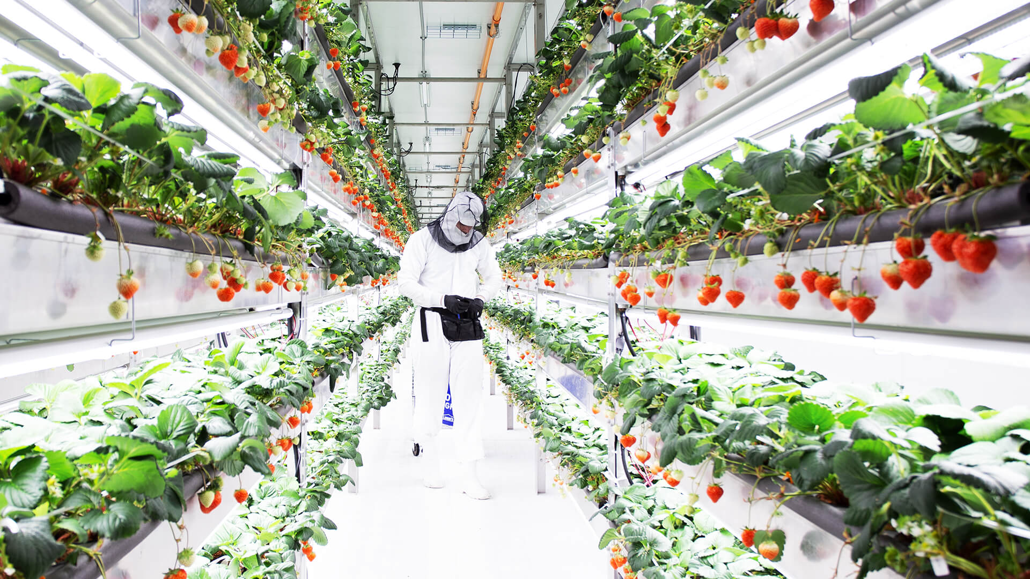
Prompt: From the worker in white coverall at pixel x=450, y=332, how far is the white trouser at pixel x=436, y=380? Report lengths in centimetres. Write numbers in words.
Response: thirty-two centimetres

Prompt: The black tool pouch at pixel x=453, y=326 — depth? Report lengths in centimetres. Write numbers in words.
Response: three hundred sixty-six centimetres

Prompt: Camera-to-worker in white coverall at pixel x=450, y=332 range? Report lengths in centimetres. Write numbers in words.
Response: three hundred sixty-seven centimetres

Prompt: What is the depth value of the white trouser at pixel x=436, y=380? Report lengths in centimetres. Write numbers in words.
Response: three hundred seventy-six centimetres

